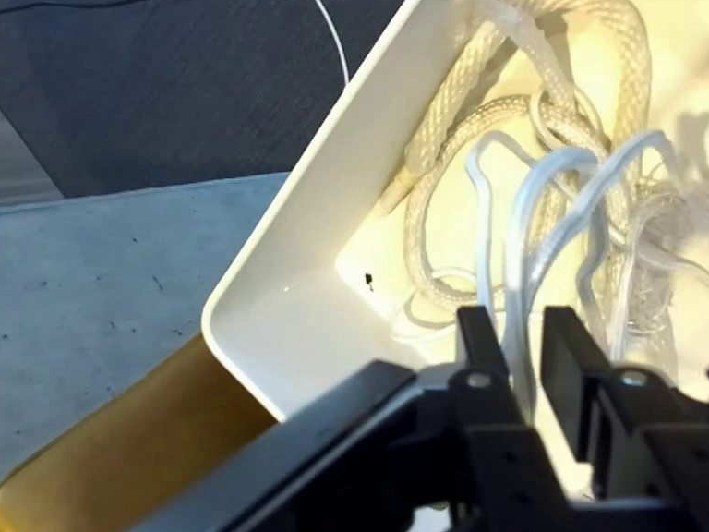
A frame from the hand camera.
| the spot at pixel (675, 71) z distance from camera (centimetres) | 41.3 |
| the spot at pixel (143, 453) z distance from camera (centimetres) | 43.5 |
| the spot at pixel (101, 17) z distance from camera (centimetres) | 158.0 |
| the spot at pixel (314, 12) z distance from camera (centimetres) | 133.2 |
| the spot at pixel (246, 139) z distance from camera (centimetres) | 145.9 |
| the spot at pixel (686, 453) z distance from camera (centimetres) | 9.5 |
